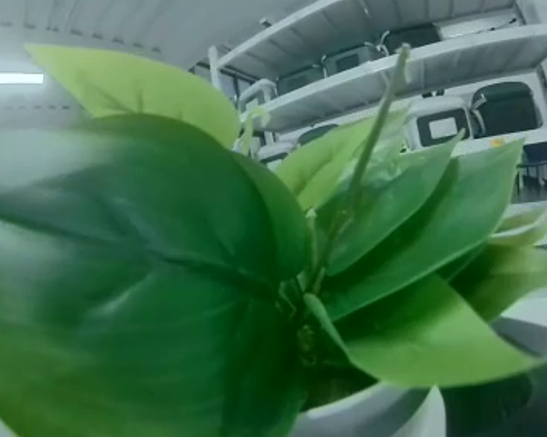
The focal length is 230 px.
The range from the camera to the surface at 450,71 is 85 cm.
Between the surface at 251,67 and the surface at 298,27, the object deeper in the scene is the surface at 251,67.
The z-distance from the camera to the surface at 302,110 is 131 cm.
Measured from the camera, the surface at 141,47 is 209 cm away.
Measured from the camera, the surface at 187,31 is 202 cm away.
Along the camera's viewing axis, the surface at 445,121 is 80 cm out.
